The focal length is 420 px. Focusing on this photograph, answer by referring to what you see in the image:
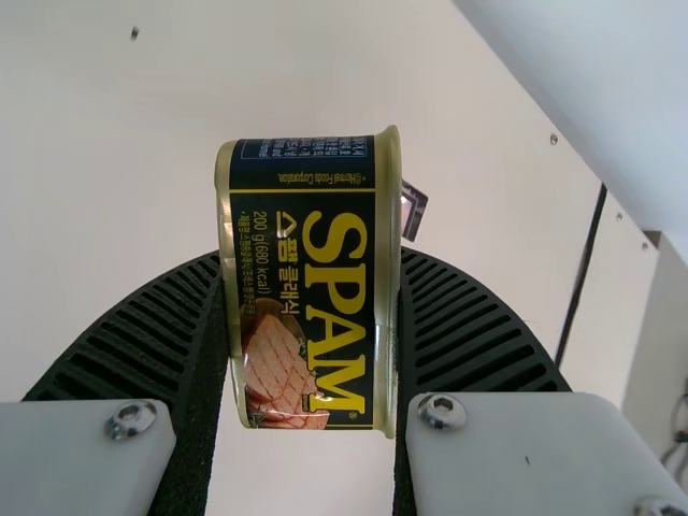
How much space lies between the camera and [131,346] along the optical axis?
9.0cm

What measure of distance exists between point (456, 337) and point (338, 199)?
4.4cm

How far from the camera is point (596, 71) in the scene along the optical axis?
51.5cm

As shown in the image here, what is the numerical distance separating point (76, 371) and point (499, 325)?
0.090m

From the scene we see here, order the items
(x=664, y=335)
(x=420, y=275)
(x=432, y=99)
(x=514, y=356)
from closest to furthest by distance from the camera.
1. (x=514, y=356)
2. (x=420, y=275)
3. (x=432, y=99)
4. (x=664, y=335)

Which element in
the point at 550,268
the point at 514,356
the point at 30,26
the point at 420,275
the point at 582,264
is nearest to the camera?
the point at 514,356

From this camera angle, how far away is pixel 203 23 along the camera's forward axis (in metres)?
0.292

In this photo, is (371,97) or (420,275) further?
(371,97)

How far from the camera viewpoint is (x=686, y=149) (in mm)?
593

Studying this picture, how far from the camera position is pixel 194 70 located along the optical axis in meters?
0.291

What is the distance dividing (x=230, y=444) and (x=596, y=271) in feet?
2.066

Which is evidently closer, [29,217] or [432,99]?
[29,217]

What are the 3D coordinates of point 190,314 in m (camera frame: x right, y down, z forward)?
(-0.037, 0.015, 0.102)

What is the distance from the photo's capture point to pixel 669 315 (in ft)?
3.041

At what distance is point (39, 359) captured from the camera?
0.251m

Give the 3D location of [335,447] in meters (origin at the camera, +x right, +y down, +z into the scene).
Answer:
(-0.008, 0.185, 0.394)

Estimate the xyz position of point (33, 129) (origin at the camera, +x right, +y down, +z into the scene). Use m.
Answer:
(-0.181, -0.071, 0.241)

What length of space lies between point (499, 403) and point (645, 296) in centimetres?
95.6

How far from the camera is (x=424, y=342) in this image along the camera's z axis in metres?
0.092

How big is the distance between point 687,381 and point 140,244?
1.310 meters

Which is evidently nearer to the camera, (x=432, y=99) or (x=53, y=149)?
(x=53, y=149)

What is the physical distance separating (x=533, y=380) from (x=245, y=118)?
28.9 cm

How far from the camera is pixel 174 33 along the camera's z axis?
282 mm
